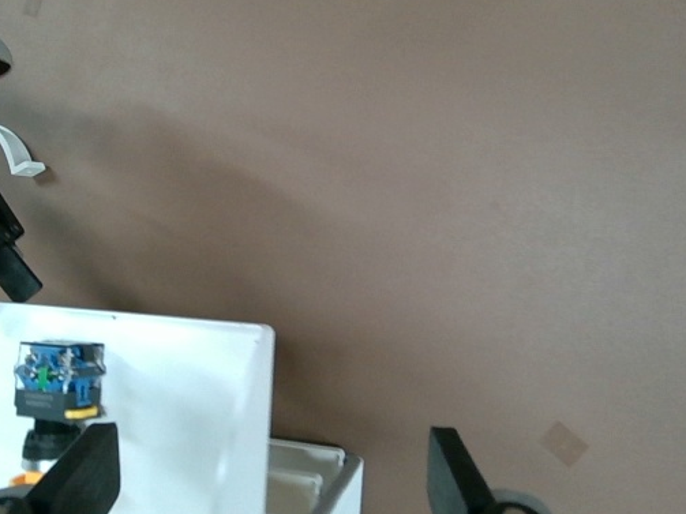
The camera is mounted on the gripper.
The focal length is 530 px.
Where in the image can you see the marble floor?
Not visible.
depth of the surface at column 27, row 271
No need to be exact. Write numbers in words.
Thirteen inches.
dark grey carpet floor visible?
No.
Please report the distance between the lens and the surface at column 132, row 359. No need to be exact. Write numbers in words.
Eleven inches.
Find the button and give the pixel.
column 57, row 394
